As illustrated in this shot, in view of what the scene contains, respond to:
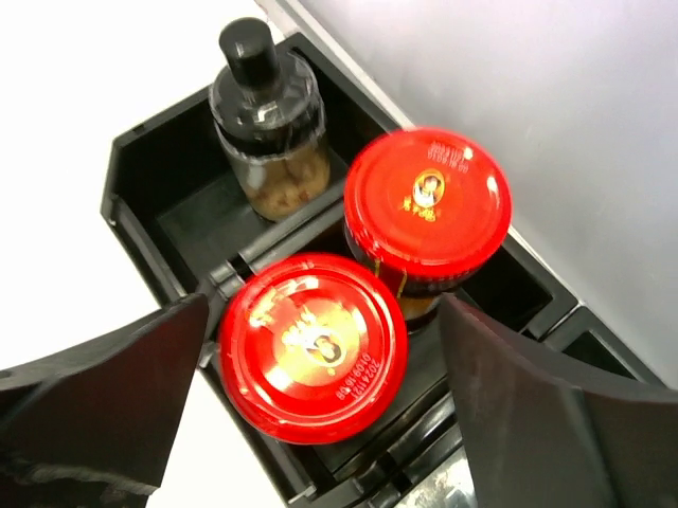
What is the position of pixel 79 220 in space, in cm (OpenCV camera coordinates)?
(-20.0, -3.1, 31.7)

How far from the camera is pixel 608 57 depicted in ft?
0.698

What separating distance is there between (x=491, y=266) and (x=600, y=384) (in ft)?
0.551

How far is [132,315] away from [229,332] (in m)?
0.182

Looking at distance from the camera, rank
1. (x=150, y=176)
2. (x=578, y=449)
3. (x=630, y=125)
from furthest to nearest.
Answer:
(x=150, y=176), (x=630, y=125), (x=578, y=449)

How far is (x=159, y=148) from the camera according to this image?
0.873ft

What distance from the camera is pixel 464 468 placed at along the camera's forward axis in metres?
0.233

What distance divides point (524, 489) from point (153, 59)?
0.428 meters

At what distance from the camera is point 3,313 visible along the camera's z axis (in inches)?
11.46

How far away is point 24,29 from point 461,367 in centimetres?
50.2

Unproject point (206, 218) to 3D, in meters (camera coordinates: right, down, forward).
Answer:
(-0.101, -0.032, 0.316)

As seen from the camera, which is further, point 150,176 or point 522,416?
point 150,176

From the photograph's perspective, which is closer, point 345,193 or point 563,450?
point 563,450

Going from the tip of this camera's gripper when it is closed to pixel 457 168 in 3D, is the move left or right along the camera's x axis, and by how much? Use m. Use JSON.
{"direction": "right", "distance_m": 0.053}

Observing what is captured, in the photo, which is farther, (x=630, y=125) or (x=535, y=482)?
(x=630, y=125)

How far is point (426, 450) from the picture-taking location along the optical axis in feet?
0.592

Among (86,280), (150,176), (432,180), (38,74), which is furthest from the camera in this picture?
(38,74)

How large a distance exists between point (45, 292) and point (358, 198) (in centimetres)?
26.2

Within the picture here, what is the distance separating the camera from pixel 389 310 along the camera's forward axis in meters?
0.143

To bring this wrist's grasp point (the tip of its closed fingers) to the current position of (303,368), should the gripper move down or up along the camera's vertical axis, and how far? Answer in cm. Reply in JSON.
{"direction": "down", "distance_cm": 1.9}

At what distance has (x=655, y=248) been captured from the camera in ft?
0.816

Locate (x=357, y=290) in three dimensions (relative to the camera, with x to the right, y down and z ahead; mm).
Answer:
(6, 10, 145)

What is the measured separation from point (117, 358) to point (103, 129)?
32.7 centimetres

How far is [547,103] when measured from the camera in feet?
0.849

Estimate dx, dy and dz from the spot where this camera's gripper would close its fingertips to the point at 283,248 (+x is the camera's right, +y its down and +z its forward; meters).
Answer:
(-0.023, -0.023, 0.069)

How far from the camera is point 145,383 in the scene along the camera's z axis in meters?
0.103

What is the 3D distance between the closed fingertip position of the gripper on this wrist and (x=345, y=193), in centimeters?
4.7
